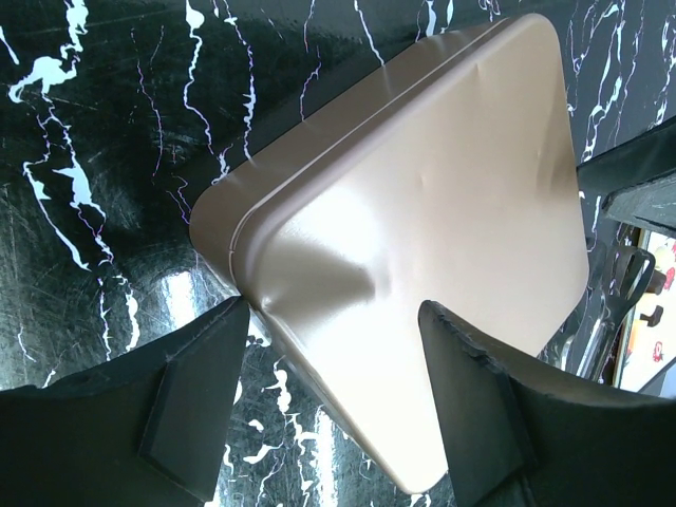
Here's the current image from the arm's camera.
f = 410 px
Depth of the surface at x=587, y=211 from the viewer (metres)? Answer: 0.381 metres.
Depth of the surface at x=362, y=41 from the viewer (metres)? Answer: 0.206 metres.
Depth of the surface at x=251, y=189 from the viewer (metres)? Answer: 0.150 metres.
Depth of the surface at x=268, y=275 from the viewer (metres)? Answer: 0.132 metres.
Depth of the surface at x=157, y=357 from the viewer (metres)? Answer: 0.086 metres.
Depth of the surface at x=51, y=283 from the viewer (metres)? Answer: 0.157 metres.
